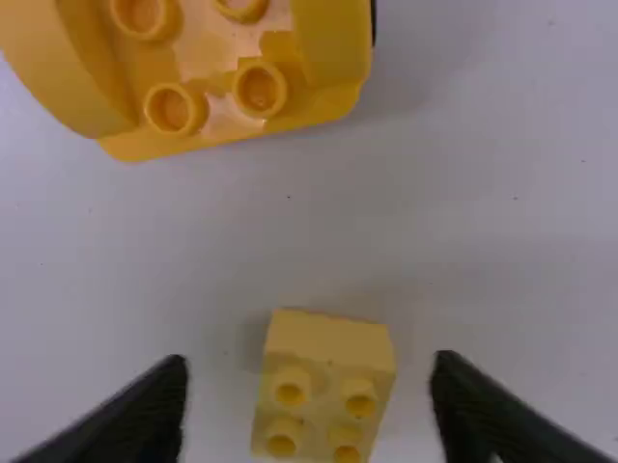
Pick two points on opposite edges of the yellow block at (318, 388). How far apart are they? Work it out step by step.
Real span ≈ 3.1 cm
Opposite edges: (260, 380), (390, 399)
Apparent span = √((390 − 260)² + (399 − 380)²) = 131 px
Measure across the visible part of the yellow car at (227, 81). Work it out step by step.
Real span ≈ 5.3 cm
Opposite edges: (21, 81), (364, 81)
Apparent span = 364 − 21 = 343 px
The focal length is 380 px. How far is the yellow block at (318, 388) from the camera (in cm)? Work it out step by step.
Distance = focal length × real span / apparent span = 380 × 3.1 / 131 = 9.0 cm
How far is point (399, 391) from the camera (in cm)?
11.6
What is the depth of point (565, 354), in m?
0.110
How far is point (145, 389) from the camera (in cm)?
7.2
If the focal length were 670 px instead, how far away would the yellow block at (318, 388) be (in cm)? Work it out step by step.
Distance = focal length × real span / apparent span = 670 × 3.1 / 131 = 15.9 cm
